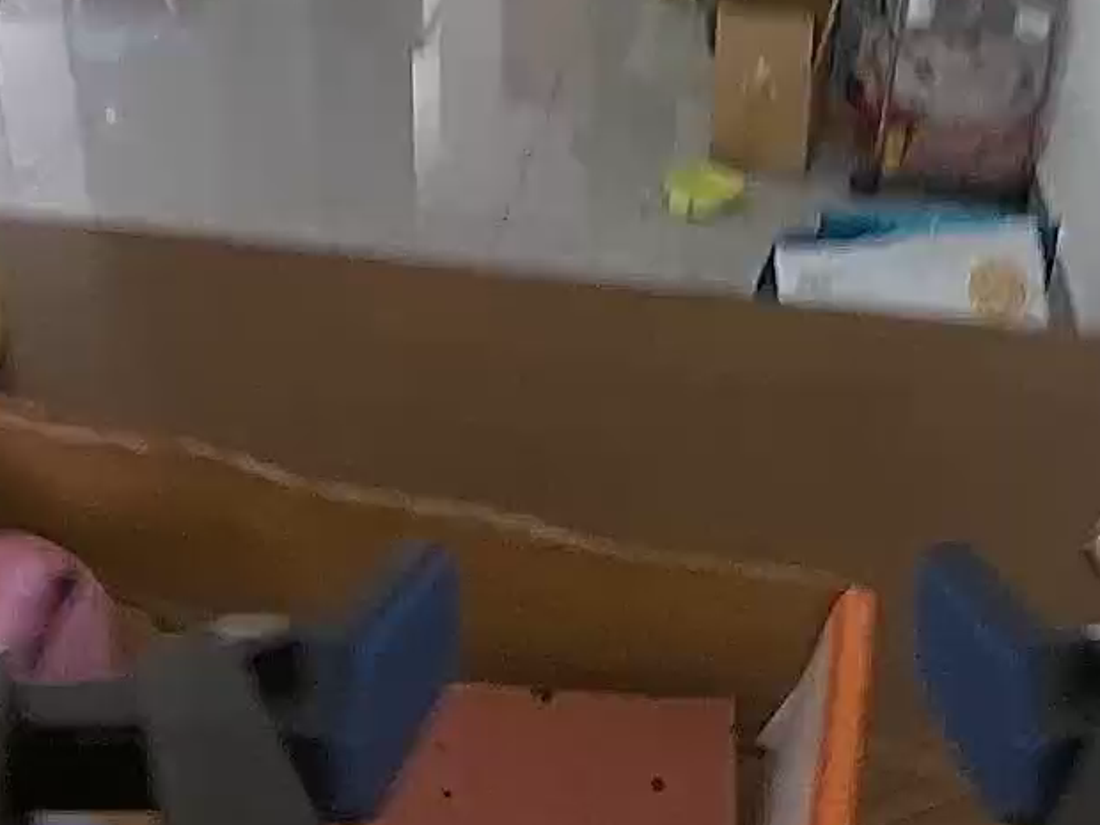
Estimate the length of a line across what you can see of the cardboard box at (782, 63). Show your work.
Physical span ≈ 17.2 cm
Edge pixels: (715, 55), (827, 69)
Span in pixels = √((827 - 715)² + (69 - 55)²) = 113 px
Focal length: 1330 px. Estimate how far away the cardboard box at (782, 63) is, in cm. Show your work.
Distance from the camera = focal length × physical span / span in pixels = 1330 × 17.2 / 113 = 202.4 cm
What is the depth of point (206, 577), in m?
0.321
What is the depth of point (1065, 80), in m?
1.847
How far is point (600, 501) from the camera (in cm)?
40.3
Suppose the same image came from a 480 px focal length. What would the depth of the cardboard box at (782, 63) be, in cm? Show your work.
Distance from the camera = focal length × physical span / span in pixels = 480 × 17.2 / 113 = 73.1 cm
